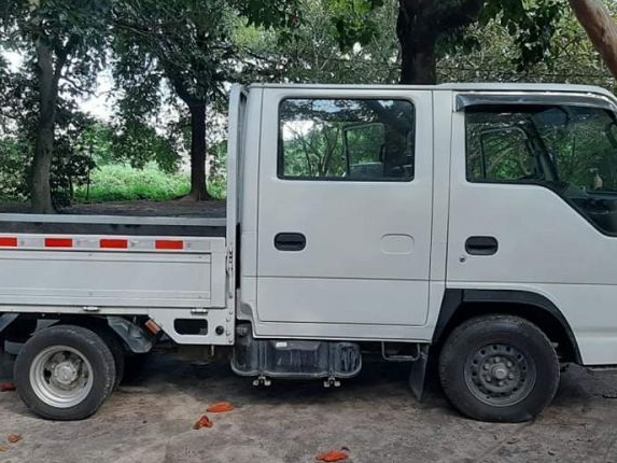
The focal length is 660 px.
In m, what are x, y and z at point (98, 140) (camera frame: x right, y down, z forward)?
(-7.54, -3.26, 23.64)

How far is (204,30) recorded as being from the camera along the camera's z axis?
14.3 metres

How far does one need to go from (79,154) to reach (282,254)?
1609cm

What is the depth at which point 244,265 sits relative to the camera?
4472 millimetres

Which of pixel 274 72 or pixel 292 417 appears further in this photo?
pixel 274 72

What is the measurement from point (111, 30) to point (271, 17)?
10.9ft

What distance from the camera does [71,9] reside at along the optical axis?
9734mm

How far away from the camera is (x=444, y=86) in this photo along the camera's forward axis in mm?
4535

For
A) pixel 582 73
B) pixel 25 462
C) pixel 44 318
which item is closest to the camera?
pixel 25 462

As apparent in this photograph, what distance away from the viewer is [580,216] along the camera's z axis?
4397 mm

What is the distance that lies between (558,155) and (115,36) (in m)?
10.8

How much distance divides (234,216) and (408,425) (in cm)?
187

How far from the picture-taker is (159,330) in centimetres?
453

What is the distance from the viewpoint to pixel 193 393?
203 inches

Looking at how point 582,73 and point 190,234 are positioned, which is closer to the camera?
point 190,234

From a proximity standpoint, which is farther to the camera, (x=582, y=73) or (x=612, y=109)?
(x=582, y=73)

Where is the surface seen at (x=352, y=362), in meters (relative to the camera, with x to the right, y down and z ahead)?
(0.31, 0.92, 4.64)

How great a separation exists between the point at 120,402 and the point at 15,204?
54.2 feet

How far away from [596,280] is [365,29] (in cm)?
799

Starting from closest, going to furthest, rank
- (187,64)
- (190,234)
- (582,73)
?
(190,234), (187,64), (582,73)

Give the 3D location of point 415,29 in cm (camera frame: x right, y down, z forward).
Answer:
(140, -266, 887)

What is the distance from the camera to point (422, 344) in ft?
15.1

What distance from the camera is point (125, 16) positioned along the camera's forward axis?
12755mm
